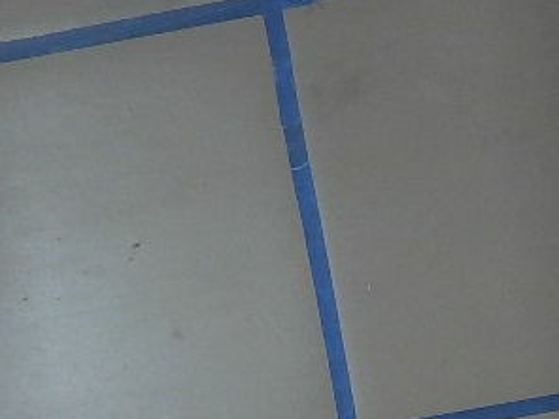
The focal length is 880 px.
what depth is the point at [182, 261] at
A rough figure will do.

about 19 in

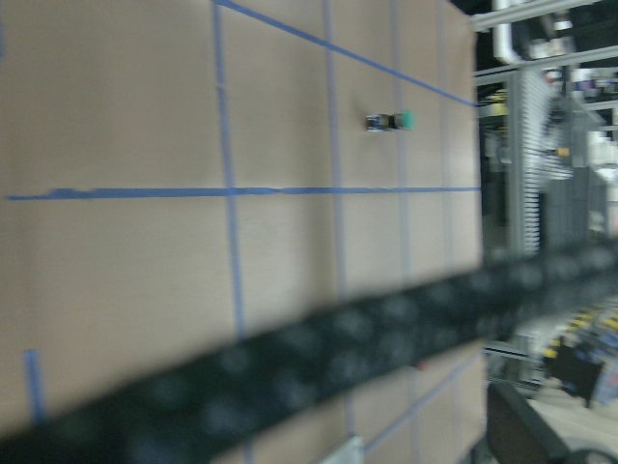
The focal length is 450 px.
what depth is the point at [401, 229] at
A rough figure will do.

about 37 in

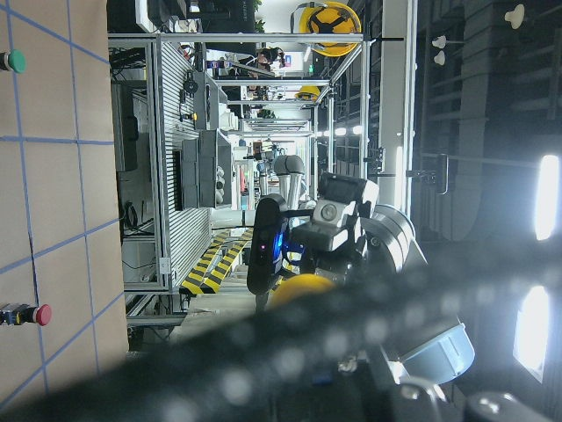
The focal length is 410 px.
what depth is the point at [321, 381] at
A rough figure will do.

about 4 in

